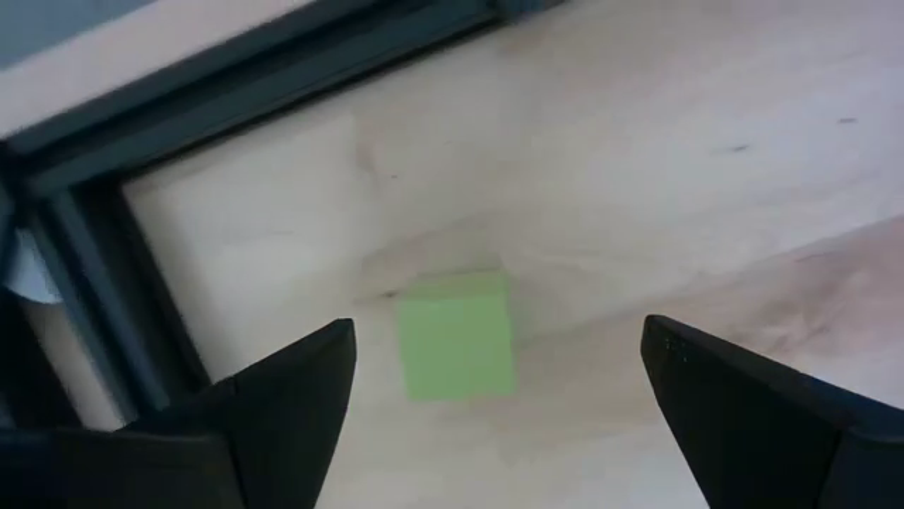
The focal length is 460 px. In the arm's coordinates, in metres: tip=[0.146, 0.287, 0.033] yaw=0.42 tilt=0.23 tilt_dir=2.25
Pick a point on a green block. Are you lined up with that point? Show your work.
Green block: pixel (455, 337)
Spot straight below the gripper: (497, 327)
Offset right in the picture ≈ -0.011 m
Offset up in the picture ≈ -0.003 m
Picture right, in the arm's axes = (cos(yaw), sin(yaw)) = (cos(0.42), sin(0.42)) = (0.913, 0.408)
Picture up, in the arm's axes = (-sin(yaw), cos(yaw)) = (-0.408, 0.913)
Move = offset right × picture right + offset up × picture up = -0.011 × (0.913, 0.408) + (-0.003) × (-0.408, 0.913) = (-0.009, -0.007) m
Target = tip + move = (0.146, 0.287) + (-0.009, -0.007) = (0.137, 0.280) m
Length of the move = √((-0.009)² + (-0.007)²) = 0.011 m
Lined up (within 0.02 m)? 0.011 < 0.02, so yes
